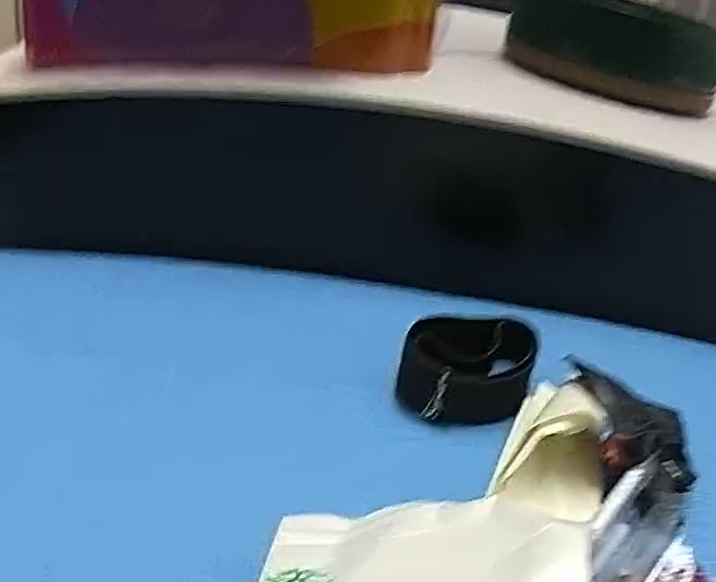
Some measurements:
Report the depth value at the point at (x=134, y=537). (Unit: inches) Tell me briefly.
Roughly 8.3 in from the viewpoint.

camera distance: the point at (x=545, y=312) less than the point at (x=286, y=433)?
No.

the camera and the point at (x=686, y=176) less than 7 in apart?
No.

